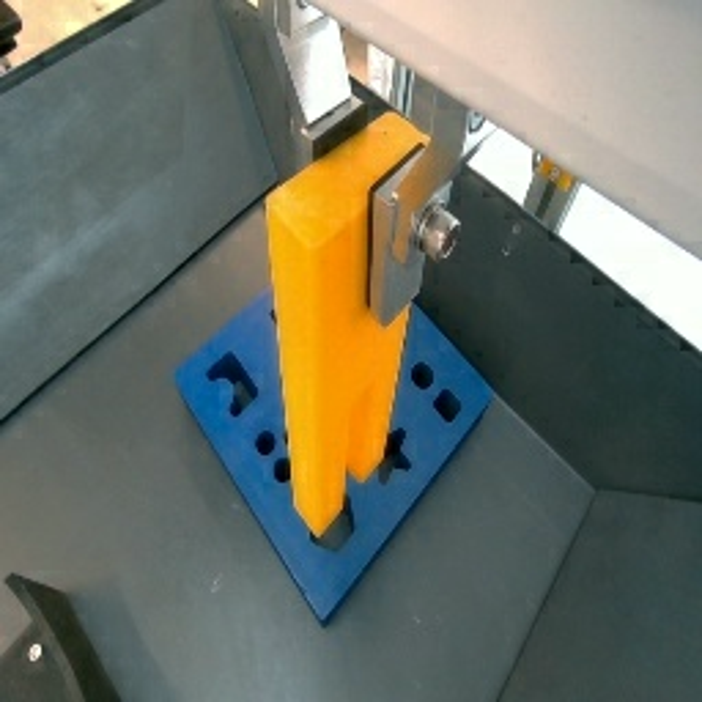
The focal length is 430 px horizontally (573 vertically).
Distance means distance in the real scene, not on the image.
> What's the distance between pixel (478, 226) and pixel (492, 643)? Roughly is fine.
About 294 millimeters.
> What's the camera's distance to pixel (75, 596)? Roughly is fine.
Maybe 390 millimeters.
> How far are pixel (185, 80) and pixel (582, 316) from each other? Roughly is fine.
494 millimeters or so.
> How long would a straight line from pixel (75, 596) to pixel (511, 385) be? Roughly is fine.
Just about 458 millimeters.
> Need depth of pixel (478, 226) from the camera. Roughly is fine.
The camera is 425 millimeters from pixel (478, 226).
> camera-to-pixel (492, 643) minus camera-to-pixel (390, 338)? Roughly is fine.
Around 206 millimeters, I think.
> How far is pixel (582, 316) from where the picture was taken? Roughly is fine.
Close to 385 millimeters.
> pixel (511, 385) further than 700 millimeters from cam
nope
